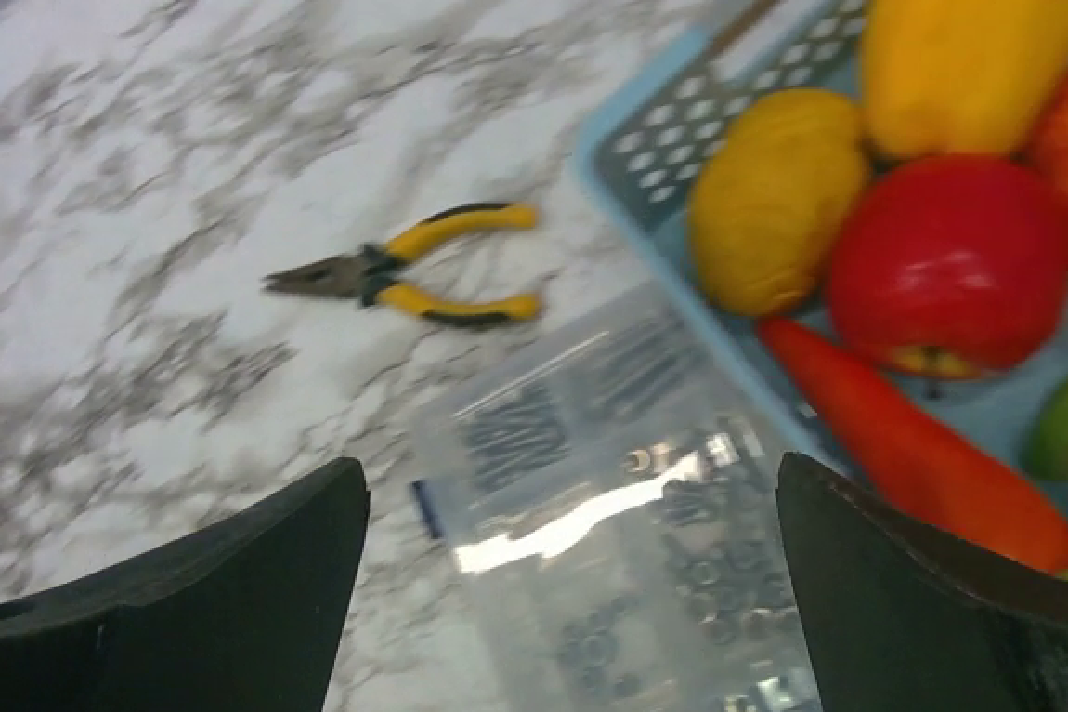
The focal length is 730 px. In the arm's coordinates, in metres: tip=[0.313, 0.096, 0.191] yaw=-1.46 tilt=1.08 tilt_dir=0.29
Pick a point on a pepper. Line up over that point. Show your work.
Pepper: at (925, 469)
Spot straight below the gripper: (718, 494)
Gap right in the picture ≈ 0.077 m
Gap up in the picture ≈ 0.006 m
Picture right, in the arm's axes = (cos(yaw), sin(yaw)) = (cos(-1.46), sin(-1.46)) = (0.111, -0.994)
Picture up, in the arm's axes = (-sin(yaw), cos(yaw)) = (0.994, 0.111)
Move = gap right * picture right + gap up * picture up = 0.077 * (0.111, -0.994) + 0.006 * (0.994, 0.111) = (0.015, -0.076) m
Goal = tip + move = (0.313, 0.096) + (0.015, -0.076) = (0.328, 0.020) m
Length of the move = sqrt(0.015^2 + (-0.076)^2) = 0.077 m
Lined up already (within 0.02 m)? 0.077 >= 0.02, so no
